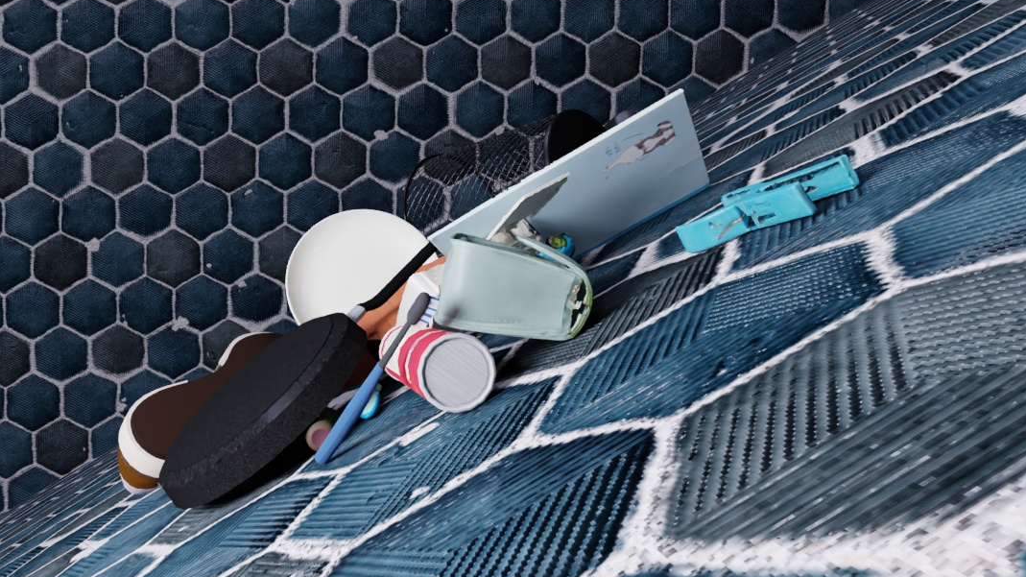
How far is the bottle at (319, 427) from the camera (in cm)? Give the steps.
Edge pixels: (337, 409), (309, 449)
Physical span parallel to the image plane ≈ 4.1 cm
Apparent span = √((337 - 309)² + (449 - 409)²) = 49 px
Focal length ≈ 880 px
Depth = focal length · physical span / apparent span = 880 · 4.1 / 49 = 73.6 cm
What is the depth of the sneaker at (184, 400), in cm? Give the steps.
Edge pixels: (260, 332), (131, 492)
Physical span parallel to the image plane ≈ 24.0 cm
Apparent span = √((260 - 131)² + (492 - 332)²) = 206 px
Depth = focal length · physical span / apparent span = 880 · 24.0 / 206 = 102.5 cm
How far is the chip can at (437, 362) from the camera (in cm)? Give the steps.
Edge pixels: (378, 351), (494, 382)
Physical span parallel to the image plane ≈ 9.0 cm
Apparent span = √((494 - 378)² + (382 - 351)²) = 120 px
Depth = focal length · physical span / apparent span = 880 · 9.0 / 120 = 66.0 cm
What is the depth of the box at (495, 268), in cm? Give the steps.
Edge pixels: (565, 173), (565, 339)
Physical span parallel to the image plane ≈ 14.6 cm
Apparent span = 339 - 173 = 166 px
Depth = focal length · physical span / apparent span = 880 · 14.6 / 166 = 77.4 cm
